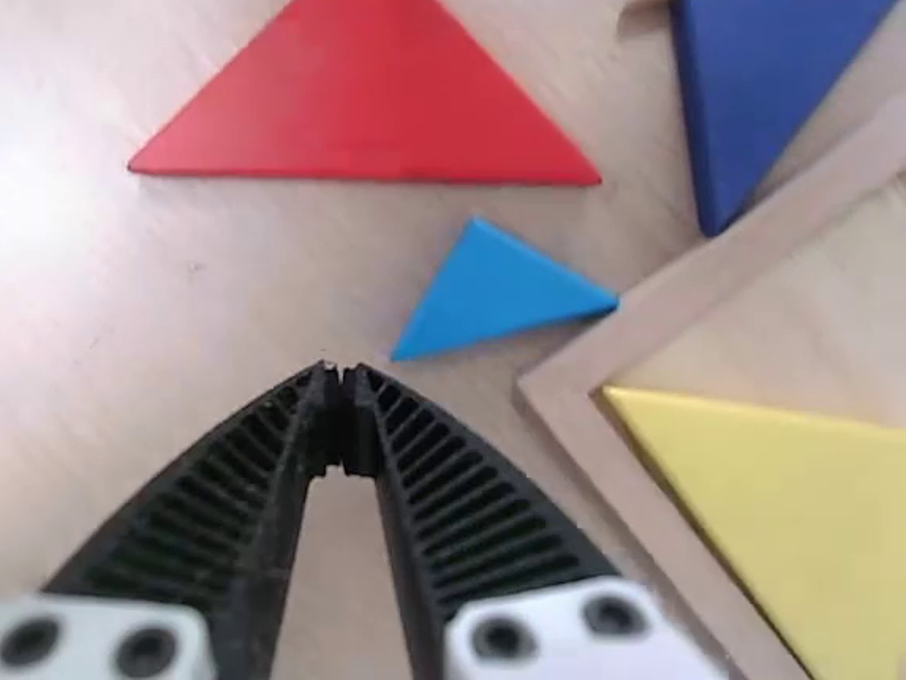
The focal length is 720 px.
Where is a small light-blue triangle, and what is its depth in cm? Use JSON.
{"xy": [503, 293], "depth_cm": 14.8}
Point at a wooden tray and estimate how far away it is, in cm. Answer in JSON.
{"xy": [604, 375], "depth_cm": 14.9}
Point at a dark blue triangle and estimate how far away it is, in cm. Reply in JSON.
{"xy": [780, 64], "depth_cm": 14.2}
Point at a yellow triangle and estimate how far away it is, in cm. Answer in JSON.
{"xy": [780, 508], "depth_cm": 14.3}
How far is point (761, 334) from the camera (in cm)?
14.9
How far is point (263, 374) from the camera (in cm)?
15.7
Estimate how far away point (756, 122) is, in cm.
14.3
